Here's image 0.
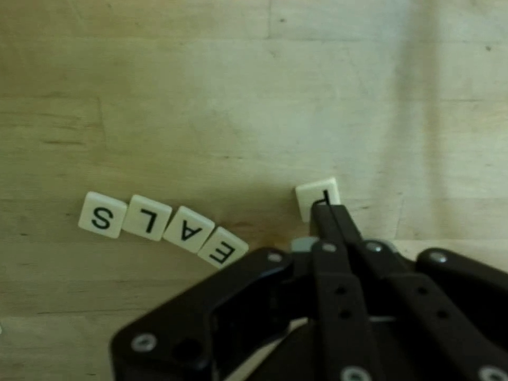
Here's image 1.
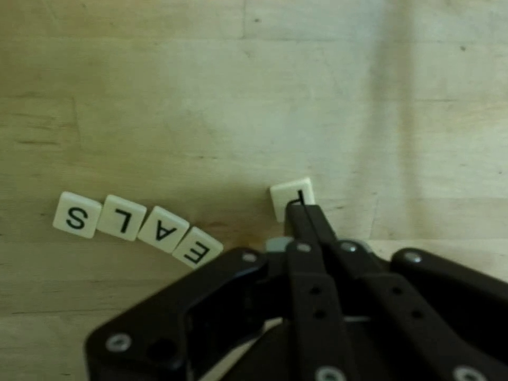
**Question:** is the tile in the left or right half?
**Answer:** left

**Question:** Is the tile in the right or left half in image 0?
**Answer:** left

